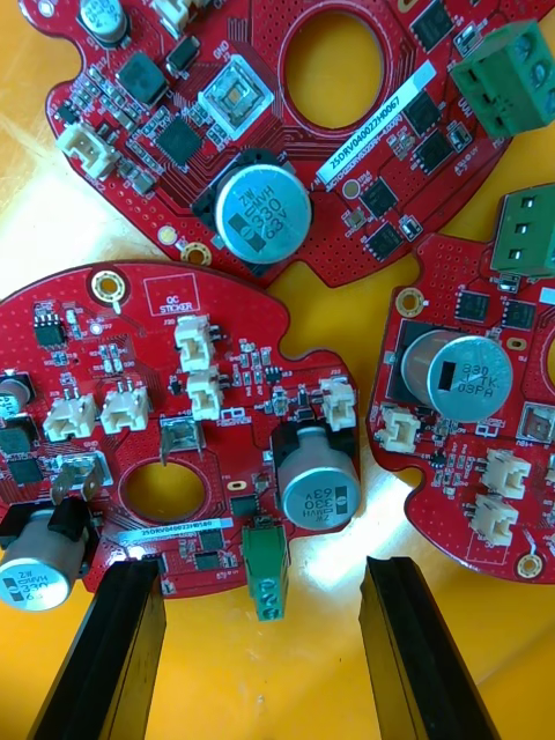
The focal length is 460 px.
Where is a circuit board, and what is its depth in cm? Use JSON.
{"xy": [158, 130], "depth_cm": 8.2}
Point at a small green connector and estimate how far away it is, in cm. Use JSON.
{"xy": [513, 78], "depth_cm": 7.5}
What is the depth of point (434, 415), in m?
0.100
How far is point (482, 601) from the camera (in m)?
0.131
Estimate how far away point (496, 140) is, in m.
0.091
